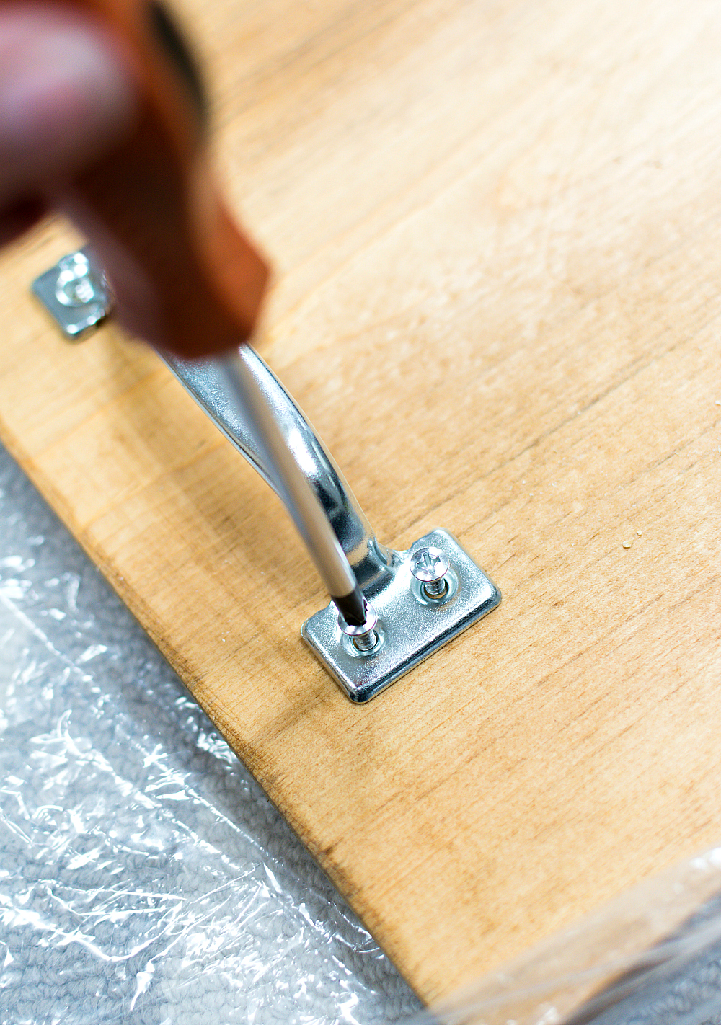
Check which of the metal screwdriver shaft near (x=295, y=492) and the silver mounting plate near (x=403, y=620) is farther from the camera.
silver mounting plate
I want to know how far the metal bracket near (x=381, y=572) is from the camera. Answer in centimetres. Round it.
30
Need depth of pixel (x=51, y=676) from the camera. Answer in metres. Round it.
0.34
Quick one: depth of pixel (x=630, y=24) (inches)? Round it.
15
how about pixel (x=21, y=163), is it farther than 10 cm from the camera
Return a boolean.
true
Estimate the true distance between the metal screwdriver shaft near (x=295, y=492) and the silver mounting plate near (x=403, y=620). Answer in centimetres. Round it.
7
